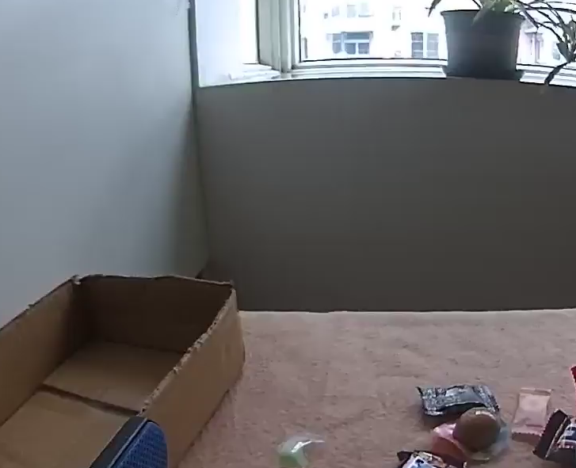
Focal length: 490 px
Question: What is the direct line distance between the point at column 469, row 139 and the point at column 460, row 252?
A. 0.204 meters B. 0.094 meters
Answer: A. 0.204 meters

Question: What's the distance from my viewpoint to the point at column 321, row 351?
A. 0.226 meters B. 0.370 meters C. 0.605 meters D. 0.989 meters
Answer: B. 0.370 meters

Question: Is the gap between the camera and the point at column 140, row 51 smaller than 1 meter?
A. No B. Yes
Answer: B. Yes

